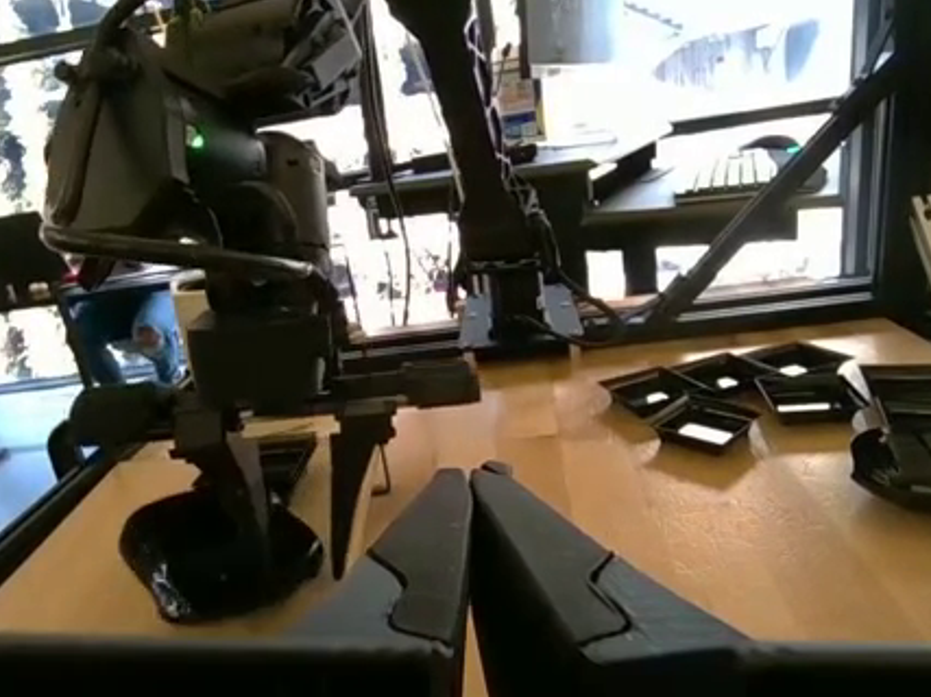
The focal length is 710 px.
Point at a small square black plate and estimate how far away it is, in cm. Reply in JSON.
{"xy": [698, 423], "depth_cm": 52.5}
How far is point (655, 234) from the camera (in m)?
1.09
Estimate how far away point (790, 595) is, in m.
0.35
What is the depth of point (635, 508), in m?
0.45
